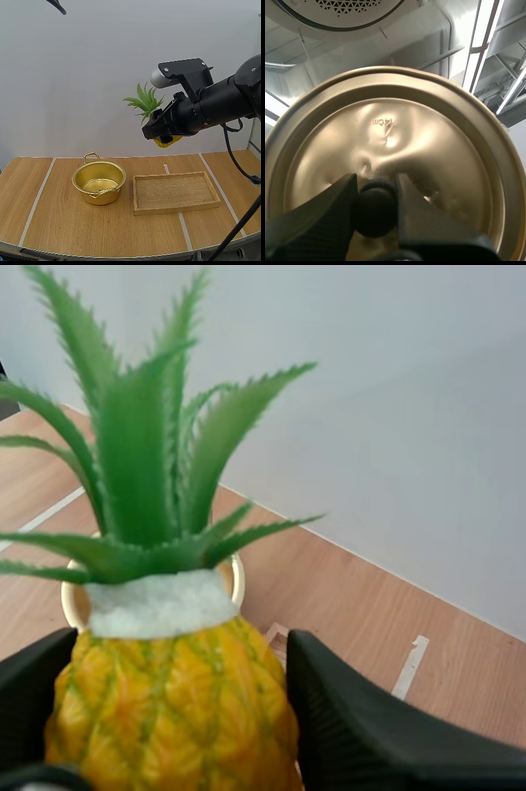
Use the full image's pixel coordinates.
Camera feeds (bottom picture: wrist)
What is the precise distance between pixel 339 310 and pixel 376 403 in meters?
0.084

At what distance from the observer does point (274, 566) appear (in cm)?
49.1

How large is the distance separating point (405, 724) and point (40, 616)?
435mm

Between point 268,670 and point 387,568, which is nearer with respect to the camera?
point 268,670

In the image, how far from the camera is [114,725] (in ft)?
0.248

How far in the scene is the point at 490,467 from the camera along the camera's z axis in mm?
364

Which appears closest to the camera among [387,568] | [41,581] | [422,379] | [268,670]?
[268,670]

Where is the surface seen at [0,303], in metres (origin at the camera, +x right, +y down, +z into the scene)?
(-0.390, -0.334, 0.603)

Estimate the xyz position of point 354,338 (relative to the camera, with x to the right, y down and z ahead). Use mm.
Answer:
(75, -157, 357)

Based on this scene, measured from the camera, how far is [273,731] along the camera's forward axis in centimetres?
8.7

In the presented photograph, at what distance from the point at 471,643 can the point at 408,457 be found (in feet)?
0.679

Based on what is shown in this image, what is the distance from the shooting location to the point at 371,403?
38.5 cm

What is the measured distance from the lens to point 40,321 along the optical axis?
576mm

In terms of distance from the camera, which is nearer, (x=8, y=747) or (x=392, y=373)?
(x=8, y=747)

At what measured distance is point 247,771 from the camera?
7.9 cm

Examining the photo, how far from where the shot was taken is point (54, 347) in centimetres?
59.7

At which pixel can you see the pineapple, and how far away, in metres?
(174, 700), 0.077 metres

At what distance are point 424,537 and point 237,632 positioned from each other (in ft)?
1.281
